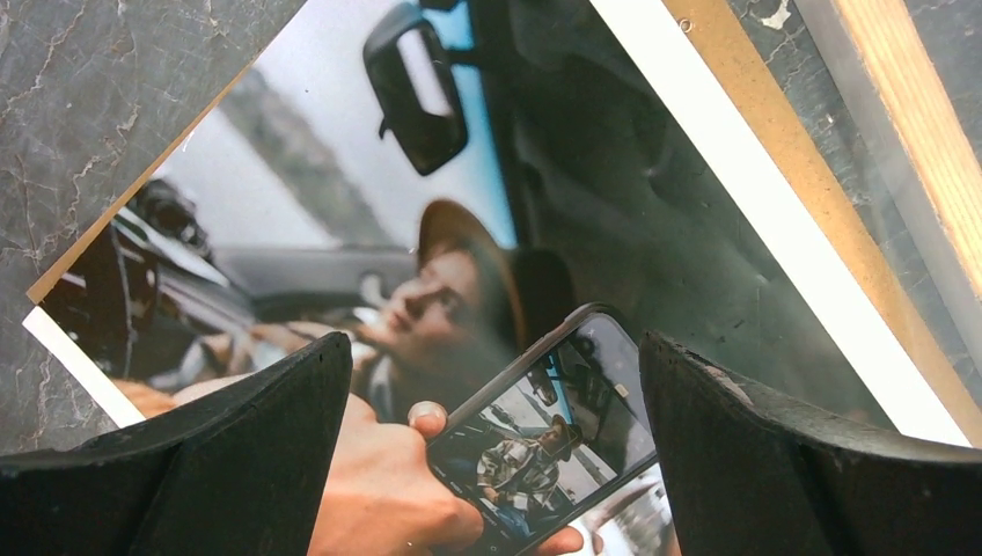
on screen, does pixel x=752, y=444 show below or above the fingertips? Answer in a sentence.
In the photo, pixel x=752, y=444 is below the fingertips.
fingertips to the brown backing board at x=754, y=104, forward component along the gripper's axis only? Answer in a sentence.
Depth-wise, along the approach, the brown backing board at x=754, y=104 lies in front of the fingers by 7 cm.
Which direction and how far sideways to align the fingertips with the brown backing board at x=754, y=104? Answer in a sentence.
Measured left/right from the fingertips, the brown backing board at x=754, y=104 sits 9 cm to the right.
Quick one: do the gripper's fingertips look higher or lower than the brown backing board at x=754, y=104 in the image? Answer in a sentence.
The gripper's fingertips are lower in the image.
